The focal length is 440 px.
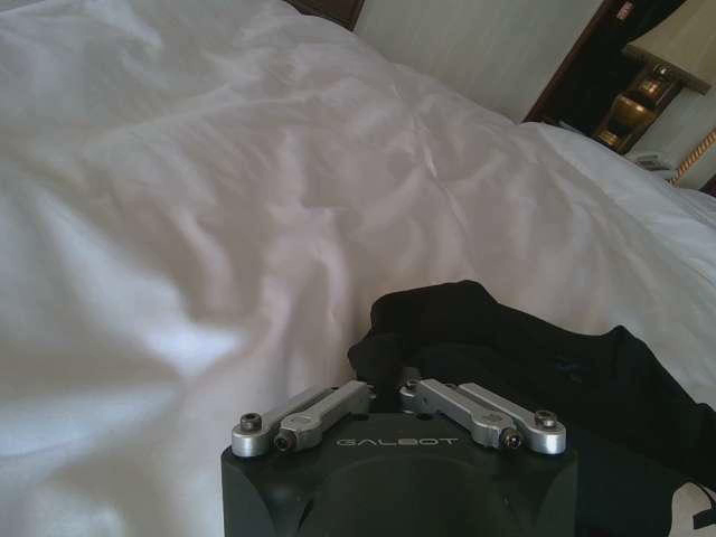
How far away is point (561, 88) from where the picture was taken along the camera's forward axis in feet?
10.41

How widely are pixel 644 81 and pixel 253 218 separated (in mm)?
2487

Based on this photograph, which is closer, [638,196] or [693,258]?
[693,258]

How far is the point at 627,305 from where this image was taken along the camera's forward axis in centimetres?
54.6

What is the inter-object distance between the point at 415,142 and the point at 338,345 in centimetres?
48.7

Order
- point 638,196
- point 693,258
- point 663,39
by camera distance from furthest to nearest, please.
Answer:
1. point 663,39
2. point 638,196
3. point 693,258

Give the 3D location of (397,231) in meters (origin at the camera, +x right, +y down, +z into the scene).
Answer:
(0.036, -0.040, 0.410)

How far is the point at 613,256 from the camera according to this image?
675 mm

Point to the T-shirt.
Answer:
(537, 358)

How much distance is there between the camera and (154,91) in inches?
16.18

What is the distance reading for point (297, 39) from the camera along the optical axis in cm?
87.4

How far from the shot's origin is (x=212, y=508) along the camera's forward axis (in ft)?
0.53

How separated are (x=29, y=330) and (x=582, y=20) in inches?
148.84

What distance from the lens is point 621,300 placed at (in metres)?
0.55

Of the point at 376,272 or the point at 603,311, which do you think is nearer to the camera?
the point at 376,272

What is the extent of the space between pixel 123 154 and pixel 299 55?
58.0cm

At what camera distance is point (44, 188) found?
231 millimetres

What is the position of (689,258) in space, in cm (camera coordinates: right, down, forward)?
(69.0, -3.2, 91.4)
